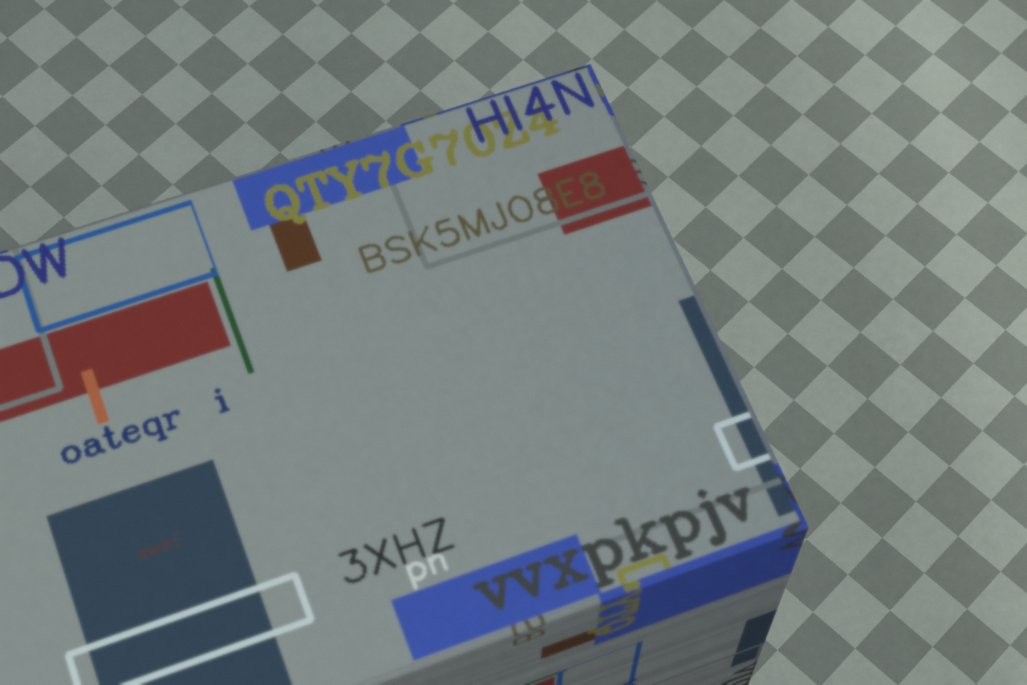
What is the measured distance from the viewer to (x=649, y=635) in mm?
250

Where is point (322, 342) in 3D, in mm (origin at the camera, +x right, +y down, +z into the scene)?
(-21, 0, 244)

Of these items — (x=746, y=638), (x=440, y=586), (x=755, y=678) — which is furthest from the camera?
(x=755, y=678)

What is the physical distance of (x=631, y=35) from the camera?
460 millimetres

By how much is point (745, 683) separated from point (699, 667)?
19 mm

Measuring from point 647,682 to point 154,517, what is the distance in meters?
0.069

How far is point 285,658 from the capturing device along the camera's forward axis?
22.8 cm

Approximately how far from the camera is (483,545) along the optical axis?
234 millimetres

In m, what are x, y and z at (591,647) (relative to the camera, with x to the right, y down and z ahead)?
(0.009, 0.034, 0.246)

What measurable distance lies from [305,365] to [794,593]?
186 mm

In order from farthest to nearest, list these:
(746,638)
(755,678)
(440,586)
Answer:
(755,678) → (746,638) → (440,586)

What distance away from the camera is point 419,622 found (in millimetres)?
230

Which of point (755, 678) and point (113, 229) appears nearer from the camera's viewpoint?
point (113, 229)

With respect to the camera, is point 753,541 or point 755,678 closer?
point 753,541

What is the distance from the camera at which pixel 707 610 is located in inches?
9.84

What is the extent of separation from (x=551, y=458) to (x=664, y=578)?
0.018m

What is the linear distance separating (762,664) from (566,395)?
0.172 metres

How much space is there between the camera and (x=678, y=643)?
25.8 centimetres

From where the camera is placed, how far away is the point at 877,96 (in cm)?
45.4

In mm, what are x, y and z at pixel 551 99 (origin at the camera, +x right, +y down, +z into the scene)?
(4, -29, 259)

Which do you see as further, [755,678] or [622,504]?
[755,678]

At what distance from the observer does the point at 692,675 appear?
10.78 inches

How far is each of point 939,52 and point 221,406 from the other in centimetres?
25.9
